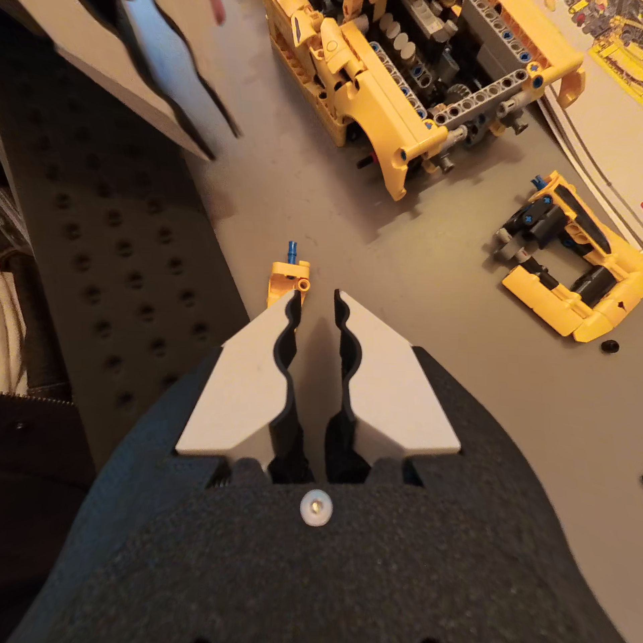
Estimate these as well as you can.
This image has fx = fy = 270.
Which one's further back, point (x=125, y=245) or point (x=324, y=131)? point (x=324, y=131)
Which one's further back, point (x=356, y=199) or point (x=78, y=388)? point (x=356, y=199)
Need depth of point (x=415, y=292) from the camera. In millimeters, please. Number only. 173
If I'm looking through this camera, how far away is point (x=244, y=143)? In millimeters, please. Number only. 193
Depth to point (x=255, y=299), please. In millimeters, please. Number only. 177
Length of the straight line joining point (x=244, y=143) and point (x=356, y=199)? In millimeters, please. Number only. 90
